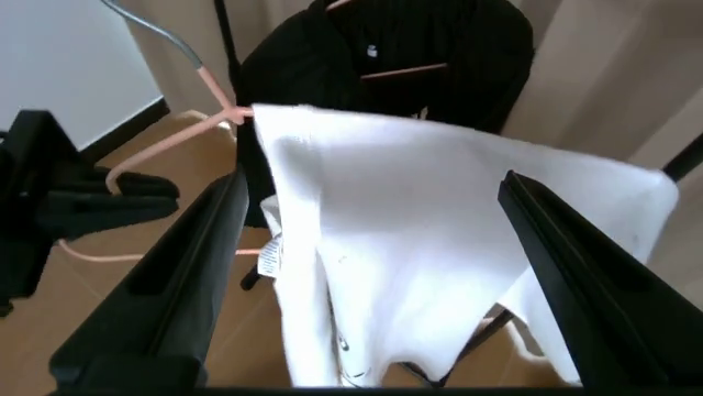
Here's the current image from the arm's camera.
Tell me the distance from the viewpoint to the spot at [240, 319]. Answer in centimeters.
121.0 cm
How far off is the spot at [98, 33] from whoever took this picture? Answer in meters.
1.235 m
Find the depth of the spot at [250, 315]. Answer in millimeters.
1220 mm
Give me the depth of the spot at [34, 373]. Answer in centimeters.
106.3 cm
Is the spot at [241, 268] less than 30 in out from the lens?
no
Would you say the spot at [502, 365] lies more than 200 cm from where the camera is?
no
